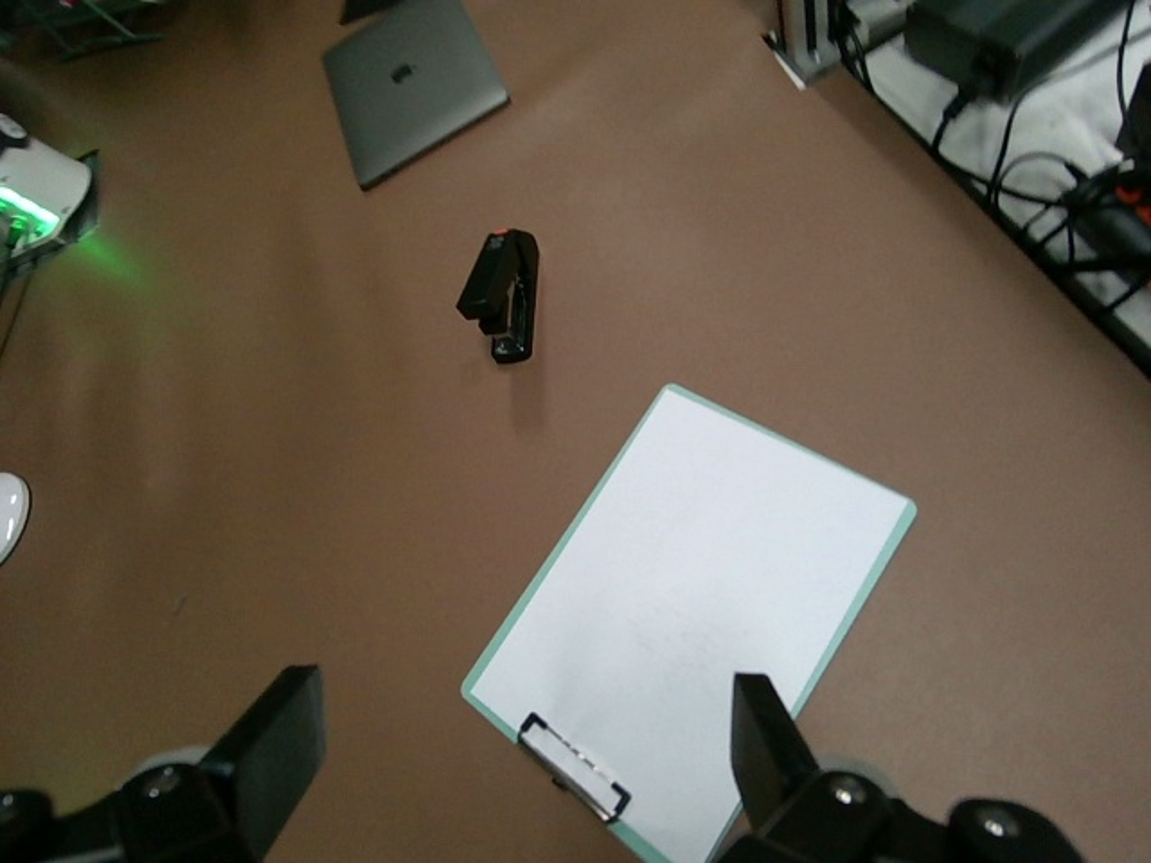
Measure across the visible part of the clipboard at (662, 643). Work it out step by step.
Physical size ≈ 30.5 cm
Opposite edges: (574, 792), (785, 438)
Size in pixels = √((785 − 574)² + (792 − 438)²) = 412 px
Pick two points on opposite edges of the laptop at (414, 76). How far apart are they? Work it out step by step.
Physical size ≈ 21.3 cm
Opposite edges: (340, 122), (479, 37)
Size in pixels = √((479 − 340)² + (122 − 37)²) = 163 px
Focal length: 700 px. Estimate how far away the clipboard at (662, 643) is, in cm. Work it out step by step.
Distance from the camera = focal length × physical size / size in pixels = 700 × 30.5 / 412 = 51.8 cm
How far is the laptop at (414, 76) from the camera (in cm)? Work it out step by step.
Distance from the camera = focal length × physical size / size in pixels = 700 × 21.3 / 163 = 91.5 cm
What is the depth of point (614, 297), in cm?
66.0
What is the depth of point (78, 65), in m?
1.297
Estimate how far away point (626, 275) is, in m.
0.665
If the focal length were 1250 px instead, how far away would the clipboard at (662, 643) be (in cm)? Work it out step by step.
Distance from the camera = focal length × physical size / size in pixels = 1250 × 30.5 / 412 = 92.5 cm
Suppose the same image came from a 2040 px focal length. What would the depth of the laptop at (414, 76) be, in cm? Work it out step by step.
Distance from the camera = focal length × physical size / size in pixels = 2040 × 21.3 / 163 = 266.6 cm
